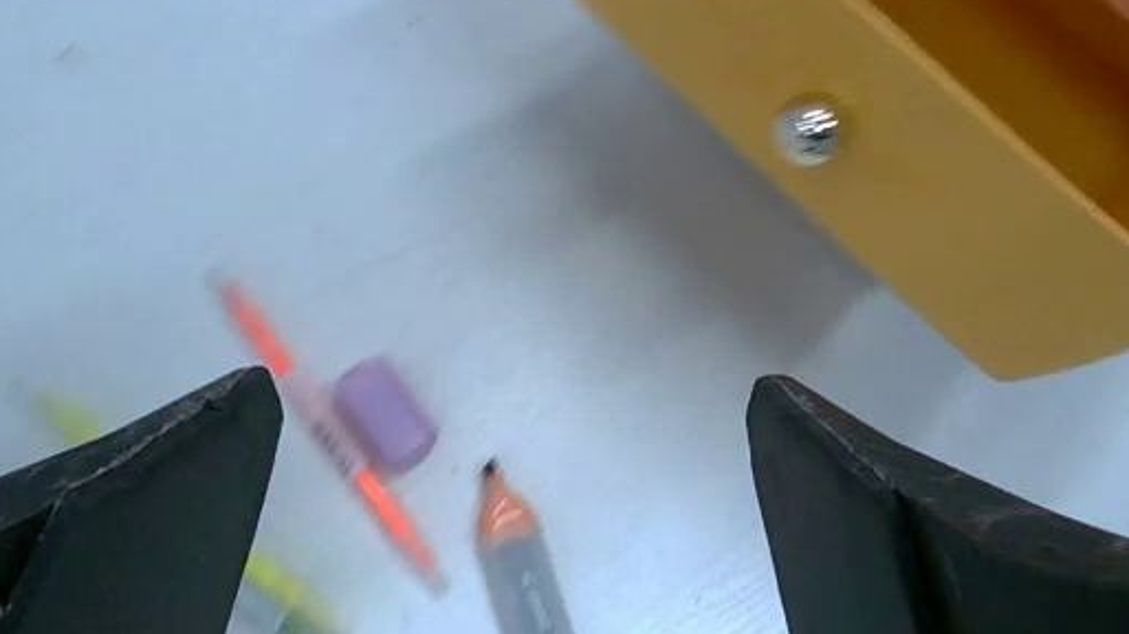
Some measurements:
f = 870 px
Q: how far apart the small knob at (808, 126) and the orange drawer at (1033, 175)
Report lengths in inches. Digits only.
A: 2.4
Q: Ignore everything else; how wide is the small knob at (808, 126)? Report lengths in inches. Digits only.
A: 0.7
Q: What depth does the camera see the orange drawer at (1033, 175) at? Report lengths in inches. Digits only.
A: 9.1
